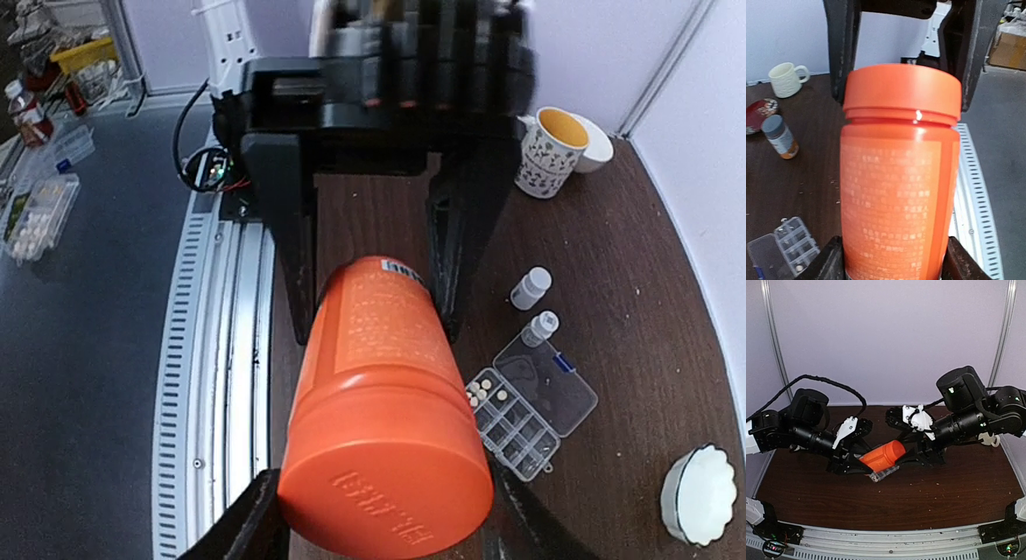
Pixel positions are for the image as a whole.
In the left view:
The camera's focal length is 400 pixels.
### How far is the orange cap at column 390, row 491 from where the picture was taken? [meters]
around 0.074 m

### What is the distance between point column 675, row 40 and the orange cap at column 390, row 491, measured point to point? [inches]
around 35.6 in

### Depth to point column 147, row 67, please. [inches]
around 21.8 in

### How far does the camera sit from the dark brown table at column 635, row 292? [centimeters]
around 51.8 cm

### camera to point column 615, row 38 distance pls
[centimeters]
around 55.6 cm

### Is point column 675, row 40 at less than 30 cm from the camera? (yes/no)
no

